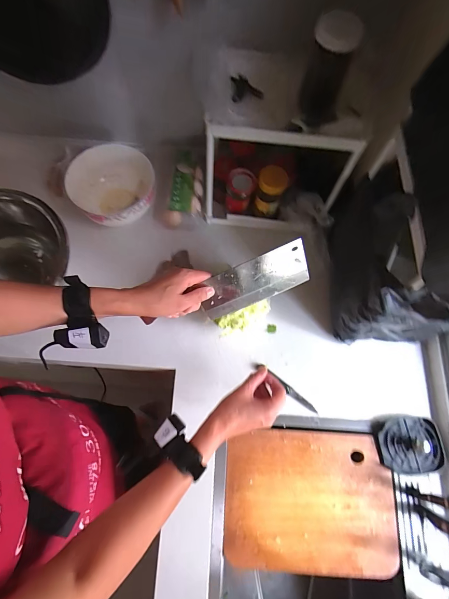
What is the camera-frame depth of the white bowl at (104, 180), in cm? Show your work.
Edges: (63, 185), (155, 185)
Physical size across the view ~ 22.6 cm
Size in pixels = 155 - 63 = 92 px
Focal length ~ 300 px
Depth = focal length * physical size / size in pixels = 300 * 22.6 / 92 = 73.7 cm
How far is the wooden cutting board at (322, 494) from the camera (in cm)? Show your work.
Edges: (224, 503), (396, 504)
Physical size across the view ~ 35.3 cm
Size in pixels = sqrt((396 - 224)**2 + (504 - 503)**2) = 172 px
Depth = focal length * physical size / size in pixels = 300 * 35.3 / 172 = 61.6 cm
